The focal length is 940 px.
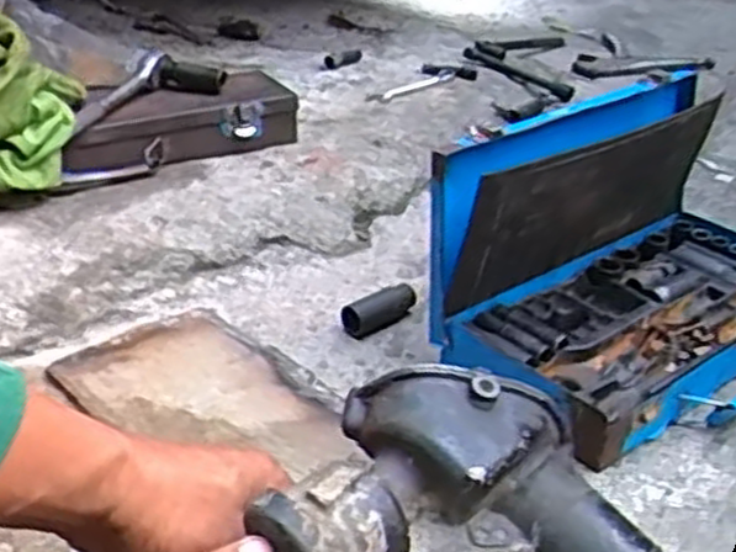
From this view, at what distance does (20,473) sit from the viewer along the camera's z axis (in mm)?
380

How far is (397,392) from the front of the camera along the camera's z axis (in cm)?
45.8

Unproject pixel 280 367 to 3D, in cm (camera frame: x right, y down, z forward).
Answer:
(-6.3, 6.6, 68.1)

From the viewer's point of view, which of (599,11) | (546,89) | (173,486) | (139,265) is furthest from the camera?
(599,11)

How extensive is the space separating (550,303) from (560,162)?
143 millimetres

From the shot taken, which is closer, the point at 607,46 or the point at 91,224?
the point at 91,224

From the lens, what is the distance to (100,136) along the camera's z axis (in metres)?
0.886

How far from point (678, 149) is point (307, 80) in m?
0.578

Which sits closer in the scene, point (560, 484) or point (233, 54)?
point (560, 484)

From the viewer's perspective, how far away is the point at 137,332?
0.719m

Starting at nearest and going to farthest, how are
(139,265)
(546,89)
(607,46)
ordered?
(139,265) < (546,89) < (607,46)

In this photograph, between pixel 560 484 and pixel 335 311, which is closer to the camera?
pixel 560 484

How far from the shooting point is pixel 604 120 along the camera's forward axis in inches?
28.22

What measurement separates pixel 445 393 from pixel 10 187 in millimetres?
508

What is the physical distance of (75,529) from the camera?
415mm

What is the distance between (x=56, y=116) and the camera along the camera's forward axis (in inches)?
32.11

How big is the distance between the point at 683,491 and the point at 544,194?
0.225 m

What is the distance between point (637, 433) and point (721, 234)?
11.91 inches

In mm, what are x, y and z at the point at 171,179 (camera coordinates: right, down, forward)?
(-183, -90, 886)

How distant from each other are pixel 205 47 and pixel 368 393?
0.990 metres

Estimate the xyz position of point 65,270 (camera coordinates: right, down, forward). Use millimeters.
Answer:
(-235, -4, 742)

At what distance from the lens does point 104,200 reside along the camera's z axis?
843mm

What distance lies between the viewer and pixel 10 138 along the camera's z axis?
2.633 ft
